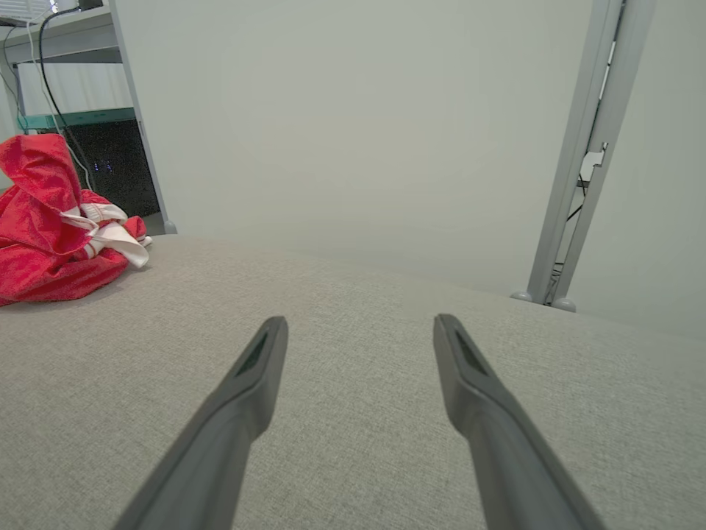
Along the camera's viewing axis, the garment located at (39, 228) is 34.3 centimeters out.
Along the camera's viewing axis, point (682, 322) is 53.5 centimeters out.
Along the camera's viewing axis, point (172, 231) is 104.2 centimeters out.
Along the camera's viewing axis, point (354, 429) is 22.6 centimeters out.
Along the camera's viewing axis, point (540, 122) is 51.5 centimeters out.
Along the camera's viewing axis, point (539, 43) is 47.7 centimeters out.
